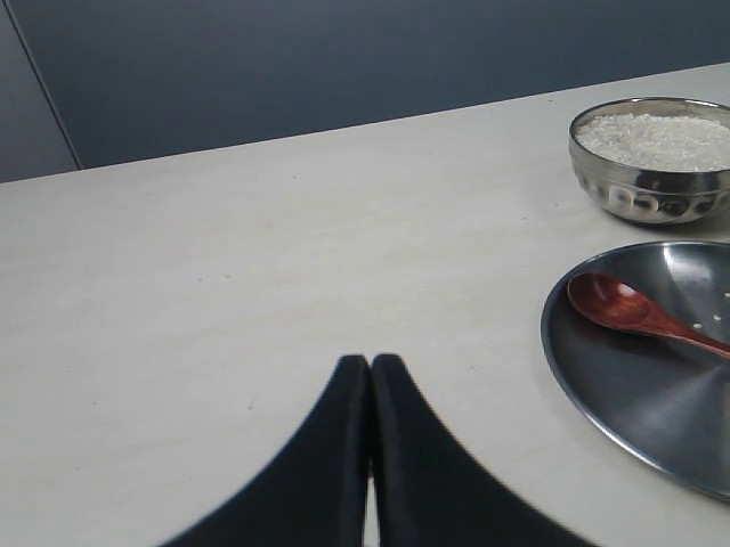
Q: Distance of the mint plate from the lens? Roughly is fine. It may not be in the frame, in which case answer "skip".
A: skip
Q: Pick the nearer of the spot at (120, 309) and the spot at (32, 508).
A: the spot at (32, 508)
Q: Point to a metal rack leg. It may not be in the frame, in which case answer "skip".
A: skip
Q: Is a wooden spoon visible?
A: yes
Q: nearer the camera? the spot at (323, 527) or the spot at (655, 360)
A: the spot at (323, 527)
